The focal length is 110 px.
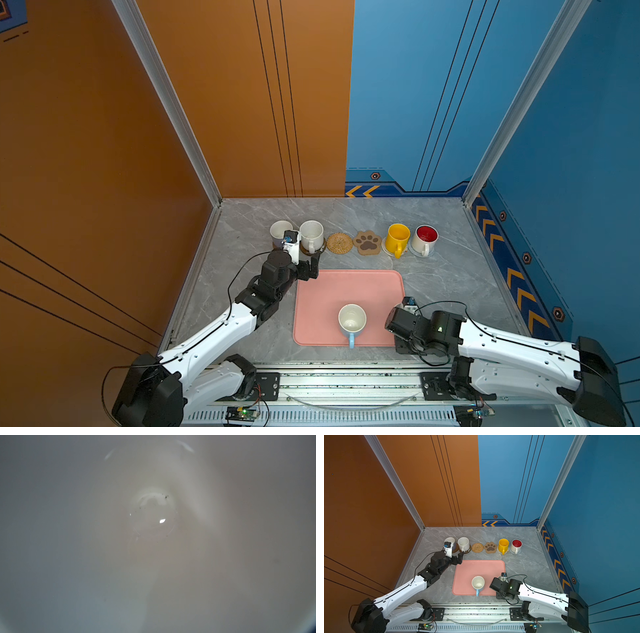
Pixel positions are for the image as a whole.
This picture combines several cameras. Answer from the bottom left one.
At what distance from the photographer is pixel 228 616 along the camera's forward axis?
11.2cm

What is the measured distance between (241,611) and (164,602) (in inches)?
3.02

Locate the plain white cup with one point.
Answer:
(154, 555)

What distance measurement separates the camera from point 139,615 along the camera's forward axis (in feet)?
0.382

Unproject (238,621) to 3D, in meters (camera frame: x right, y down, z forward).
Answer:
(0.083, 0.084, 0.110)

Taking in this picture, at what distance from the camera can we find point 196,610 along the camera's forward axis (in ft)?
0.385

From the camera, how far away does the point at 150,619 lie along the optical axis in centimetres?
6.9

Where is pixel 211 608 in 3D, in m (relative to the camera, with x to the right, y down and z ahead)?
(0.060, 0.076, 0.116)

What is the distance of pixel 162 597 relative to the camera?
0.414 feet

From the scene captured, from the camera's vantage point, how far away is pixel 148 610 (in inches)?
2.72

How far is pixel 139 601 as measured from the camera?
0.403 ft

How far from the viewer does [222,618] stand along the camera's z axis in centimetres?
11.2
